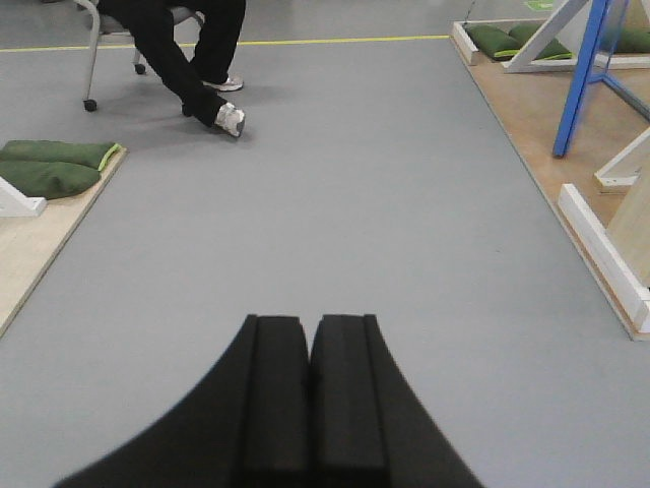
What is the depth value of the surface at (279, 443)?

0.09 metres

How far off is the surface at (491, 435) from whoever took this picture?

1.02 metres

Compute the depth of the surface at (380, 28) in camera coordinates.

3.30 metres

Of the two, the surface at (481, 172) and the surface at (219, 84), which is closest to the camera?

the surface at (481, 172)

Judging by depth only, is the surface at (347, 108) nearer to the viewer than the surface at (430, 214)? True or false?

false

